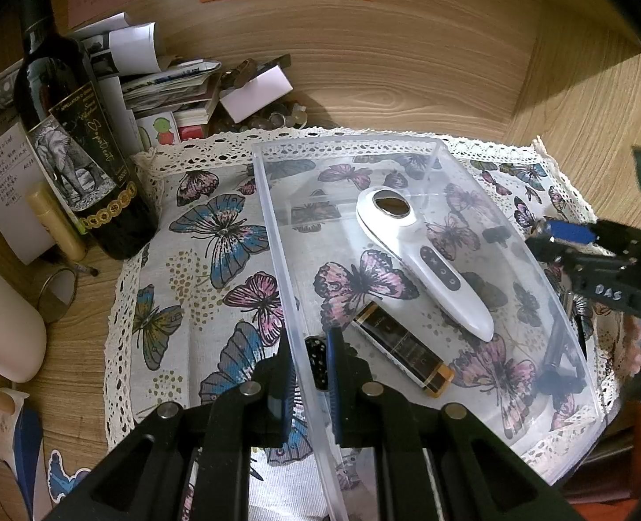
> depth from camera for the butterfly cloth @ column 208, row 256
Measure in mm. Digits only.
206
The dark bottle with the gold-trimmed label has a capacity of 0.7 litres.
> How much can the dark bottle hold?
0.7 litres
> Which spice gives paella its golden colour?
Saffron
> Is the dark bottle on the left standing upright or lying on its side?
The bottle is standing upright.
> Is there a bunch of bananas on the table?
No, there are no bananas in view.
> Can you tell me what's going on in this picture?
Black gripper jaws reach over a clear plastic bin holding a white handheld device and a small battery-like item, on a butterfly-print cloth with a dark bottle and papers nearby.
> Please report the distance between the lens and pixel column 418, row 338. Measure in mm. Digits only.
177
